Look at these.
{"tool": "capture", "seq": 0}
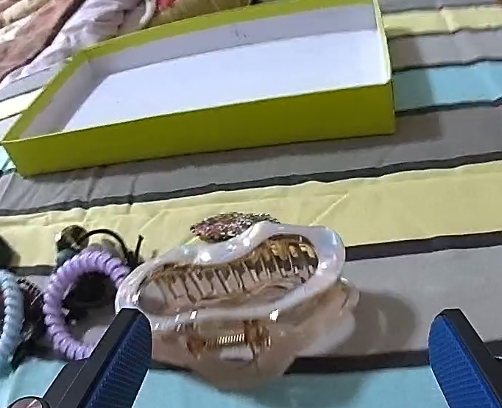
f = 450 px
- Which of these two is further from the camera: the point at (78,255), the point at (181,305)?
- I think the point at (78,255).
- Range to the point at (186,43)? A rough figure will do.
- Depth: 384 millimeters.
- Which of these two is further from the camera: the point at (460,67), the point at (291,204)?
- Looks like the point at (460,67).
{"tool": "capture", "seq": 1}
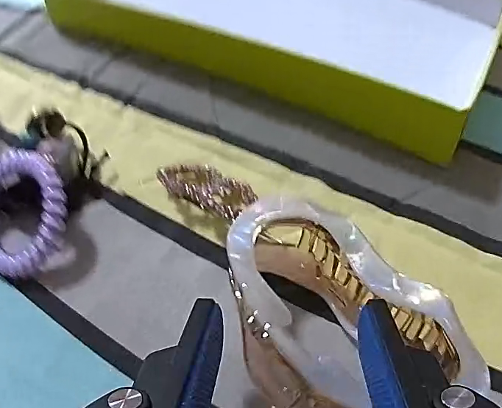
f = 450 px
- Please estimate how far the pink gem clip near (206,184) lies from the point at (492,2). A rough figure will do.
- 220 millimeters or so.
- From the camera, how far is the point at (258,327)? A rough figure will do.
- It's roughly 119 millimeters from the lens.
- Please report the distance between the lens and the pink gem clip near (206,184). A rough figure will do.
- The depth is 185 millimeters.
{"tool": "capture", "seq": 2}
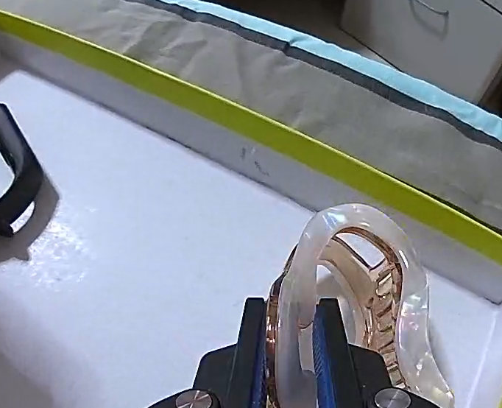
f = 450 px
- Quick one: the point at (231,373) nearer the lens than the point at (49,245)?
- Yes.
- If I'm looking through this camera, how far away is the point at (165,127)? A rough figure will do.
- Somewhere near 183 millimeters.
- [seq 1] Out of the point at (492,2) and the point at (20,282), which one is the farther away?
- Probably the point at (492,2).
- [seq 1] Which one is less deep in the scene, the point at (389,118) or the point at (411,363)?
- The point at (411,363) sits closer.
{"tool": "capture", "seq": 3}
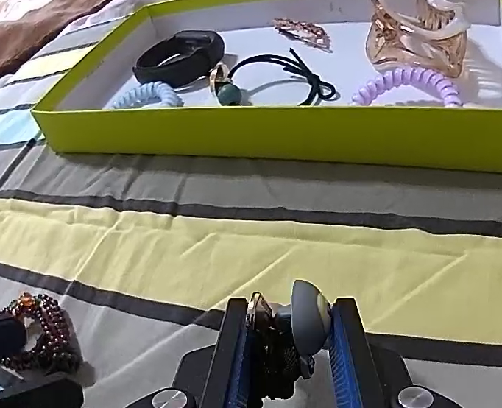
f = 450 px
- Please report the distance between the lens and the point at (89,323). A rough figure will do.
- The point at (89,323) sits about 178 millimeters away.
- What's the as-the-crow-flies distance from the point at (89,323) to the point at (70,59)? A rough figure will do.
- Straight line: 319 millimeters.
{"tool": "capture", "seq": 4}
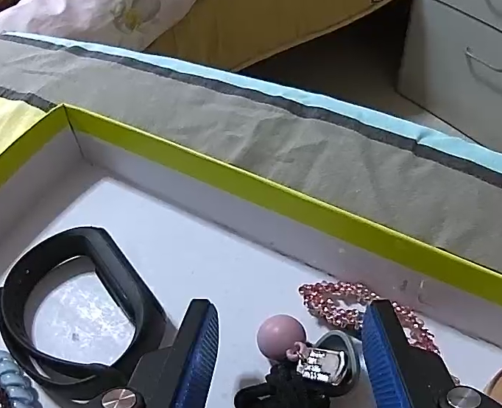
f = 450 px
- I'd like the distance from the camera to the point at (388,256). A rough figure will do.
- The camera is 139 millimeters from the point at (388,256).
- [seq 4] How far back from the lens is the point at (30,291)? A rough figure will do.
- 158 millimeters.
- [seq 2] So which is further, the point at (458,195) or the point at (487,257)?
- It's the point at (458,195).
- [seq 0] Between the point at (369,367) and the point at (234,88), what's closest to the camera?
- The nearer one is the point at (369,367).
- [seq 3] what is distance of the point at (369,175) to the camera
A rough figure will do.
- The depth is 190 millimeters.
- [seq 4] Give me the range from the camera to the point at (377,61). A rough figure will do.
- Its depth is about 1064 millimeters.
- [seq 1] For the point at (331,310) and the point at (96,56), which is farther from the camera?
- The farther one is the point at (96,56).
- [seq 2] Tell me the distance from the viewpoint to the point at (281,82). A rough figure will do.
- It's about 211 millimeters away.
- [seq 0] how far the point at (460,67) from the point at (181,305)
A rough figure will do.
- I'd say 237 millimeters.
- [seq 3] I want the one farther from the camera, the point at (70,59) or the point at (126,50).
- It would be the point at (70,59).
